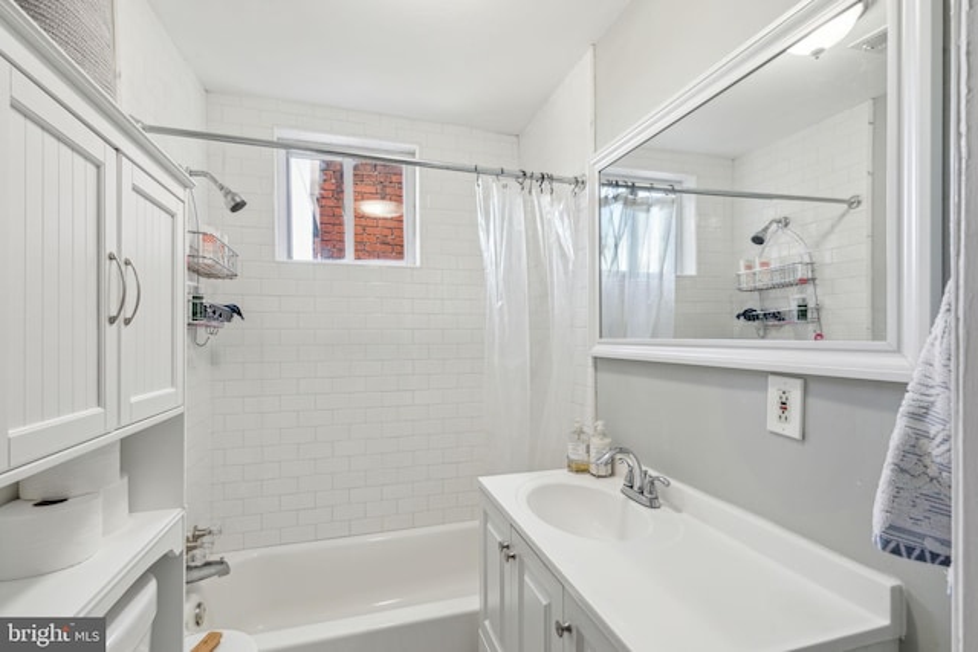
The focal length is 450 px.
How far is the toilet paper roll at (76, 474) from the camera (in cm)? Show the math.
Endpoints: (19, 498), (120, 457)
Actual size ≈ 23.3 cm
Apparent size = √((120 - 19)² + (498 - 457)²) = 109 px
Depth = focal length · actual size / apparent size = 450 · 23.3 / 109 = 96.2 cm
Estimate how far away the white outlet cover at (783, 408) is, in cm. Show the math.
Endpoints: (786, 375), (784, 437)
Actual size ≈ 14.2 cm
Apparent size = √((786 - 784)² + (437 - 375)²) = 62 px
Depth = focal length · actual size / apparent size = 450 · 14.2 / 62 = 103.1 cm
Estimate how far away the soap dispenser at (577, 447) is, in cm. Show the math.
Endpoints: (578, 421), (577, 473)
Actual size ≈ 20.0 cm
Apparent size = √((578 - 577)² + (473 - 421)²) = 52 px
Depth = focal length · actual size / apparent size = 450 · 20.0 / 52 = 173.1 cm
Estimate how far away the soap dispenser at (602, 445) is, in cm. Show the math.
Endpoints: (600, 419), (602, 477)
Actual size ≈ 21.9 cm
Apparent size = √((602 - 600)² + (477 - 419)²) = 58 px
Depth = focal length · actual size / apparent size = 450 · 21.9 / 58 = 169.9 cm
